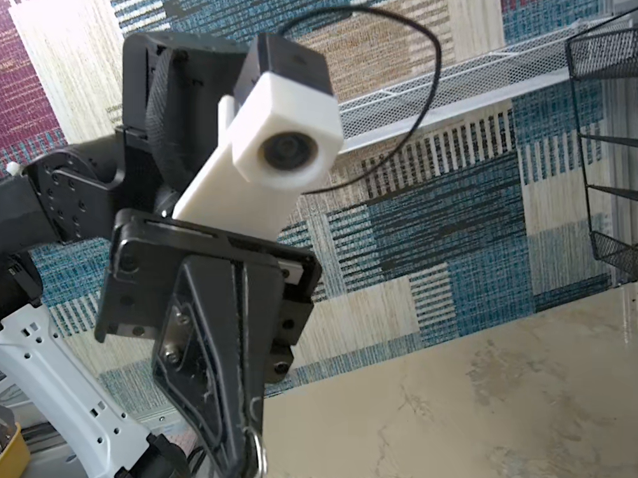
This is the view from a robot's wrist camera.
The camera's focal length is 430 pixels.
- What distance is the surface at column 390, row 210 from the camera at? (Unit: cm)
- Around 73.8cm
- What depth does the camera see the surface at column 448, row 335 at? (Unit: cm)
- Around 81.6cm
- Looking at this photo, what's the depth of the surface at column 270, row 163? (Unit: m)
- Around 0.159m
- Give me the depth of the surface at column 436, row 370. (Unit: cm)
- Around 67.8cm
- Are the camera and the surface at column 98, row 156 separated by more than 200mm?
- Yes
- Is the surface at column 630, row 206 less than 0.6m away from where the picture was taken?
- No
